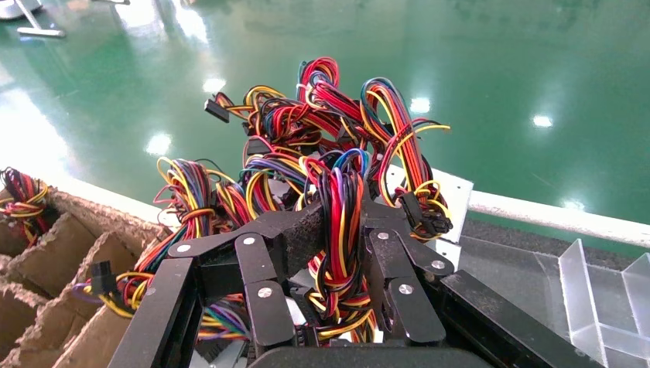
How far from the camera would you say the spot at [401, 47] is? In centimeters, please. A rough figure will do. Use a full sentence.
From the viewpoint of this photo, the spot at [401, 47] is 239 centimeters away.

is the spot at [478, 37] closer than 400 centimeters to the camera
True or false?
true

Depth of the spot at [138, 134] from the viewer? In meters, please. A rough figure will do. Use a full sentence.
The estimated depth of the spot at [138, 134] from the camera is 2.00 meters.

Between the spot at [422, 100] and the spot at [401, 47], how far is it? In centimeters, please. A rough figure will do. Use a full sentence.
distance from the spot at [401, 47] to the spot at [422, 100] is roughly 62 centimeters

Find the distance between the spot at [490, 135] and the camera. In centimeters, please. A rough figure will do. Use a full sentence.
From the lens, the spot at [490, 135] is about 177 centimeters away.

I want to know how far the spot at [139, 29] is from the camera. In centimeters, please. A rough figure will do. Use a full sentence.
From where the picture was taken, the spot at [139, 29] is about 294 centimeters away.

